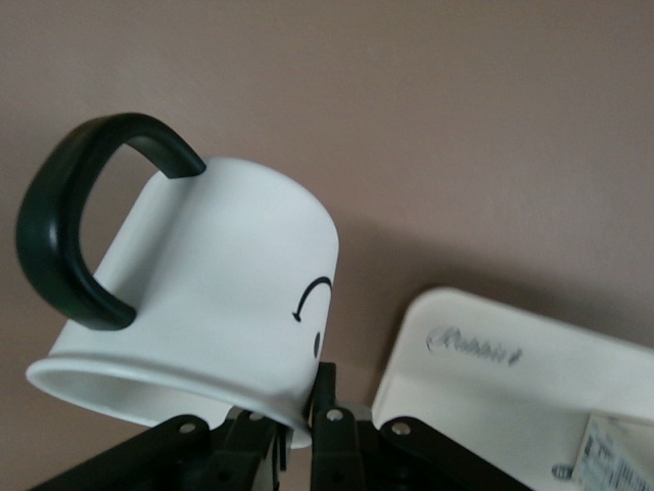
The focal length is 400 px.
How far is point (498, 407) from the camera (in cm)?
36.2
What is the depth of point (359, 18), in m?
0.31
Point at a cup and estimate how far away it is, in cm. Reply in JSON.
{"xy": [198, 317], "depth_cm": 10.9}
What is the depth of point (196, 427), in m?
0.11
